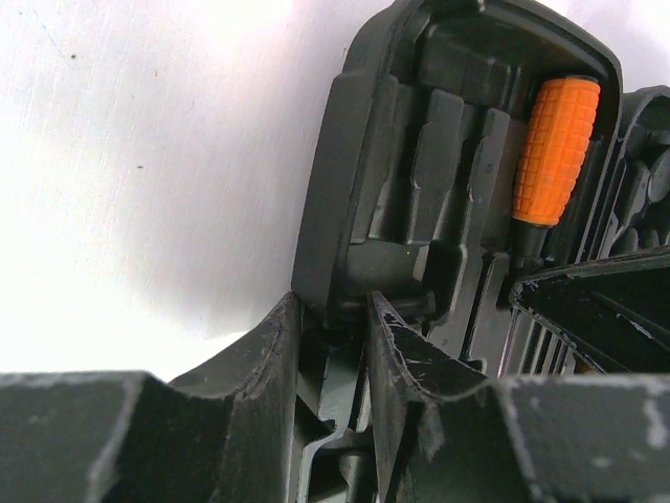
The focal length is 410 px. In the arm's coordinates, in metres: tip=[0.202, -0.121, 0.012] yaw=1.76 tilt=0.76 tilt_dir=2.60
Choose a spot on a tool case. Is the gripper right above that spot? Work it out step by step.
Tool case: pixel (408, 214)
Spot straight below the gripper: (331, 303)
Offset right in the picture: about 0.022 m
Offset up in the picture: about 0.033 m
Picture right, in the arm's axes = (cos(yaw), sin(yaw)) = (cos(1.76), sin(1.76)) = (-0.188, 0.982)
Picture up, in the arm's axes = (-sin(yaw), cos(yaw)) = (-0.982, -0.188)
Move = offset right * picture right + offset up * picture up = 0.022 * (-0.188, 0.982) + 0.033 * (-0.982, -0.188) = (-0.037, 0.015) m
Target = tip + move = (0.202, -0.121) + (-0.037, 0.015) = (0.165, -0.106) m
Distance to move = sqrt((-0.037)^2 + 0.015^2) = 0.040 m
Lined up (within 0.02 m)? 0.040 >= 0.02, so no
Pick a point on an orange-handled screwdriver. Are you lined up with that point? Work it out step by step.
Orange-handled screwdriver: pixel (563, 110)
Spot straight below the gripper: (331, 303)
Offset right in the picture: about 0.097 m
Offset up in the picture: about 0.066 m
Picture right, in the arm's axes = (cos(yaw), sin(yaw)) = (cos(1.76), sin(1.76)) = (-0.188, 0.982)
Picture up, in the arm's axes = (-sin(yaw), cos(yaw)) = (-0.982, -0.188)
Move = offset right * picture right + offset up * picture up = 0.097 * (-0.188, 0.982) + 0.066 * (-0.982, -0.188) = (-0.083, 0.083) m
Target = tip + move = (0.202, -0.121) + (-0.083, 0.083) = (0.119, -0.038) m
Distance to move = sqrt((-0.083)^2 + 0.083^2) = 0.117 m
Lined up (within 0.02 m)? 0.117 >= 0.02, so no
